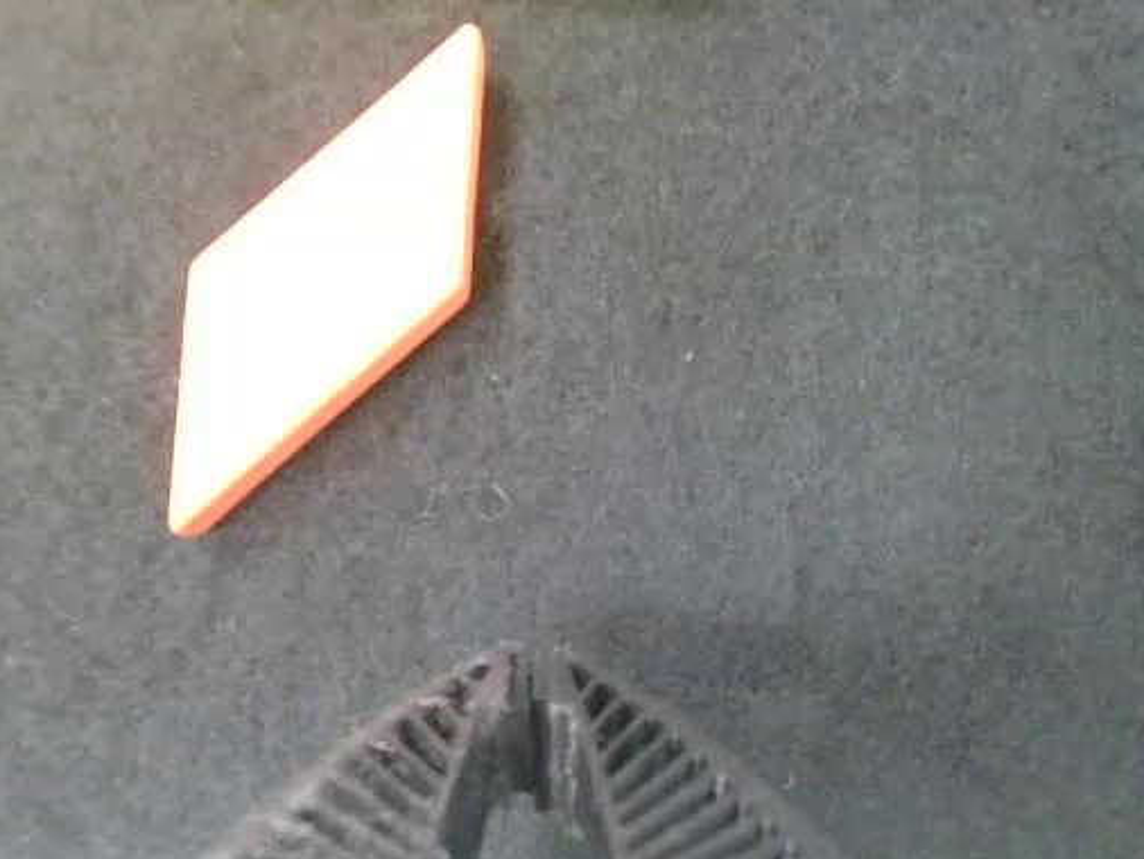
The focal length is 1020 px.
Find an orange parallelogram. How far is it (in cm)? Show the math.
Pixel: (331, 272)
Opposite edges: (259, 204), (397, 362)
Size in the image = sqrt((397 - 259)^2 + (362 - 204)^2) = 210 px
Physical size: about 2.8 cm
Depth = focal length * physical size / size in the image = 1020 * 2.8 / 210 = 13.6 cm
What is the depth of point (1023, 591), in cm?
13.6
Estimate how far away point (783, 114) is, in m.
0.14
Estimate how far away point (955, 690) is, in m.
0.13
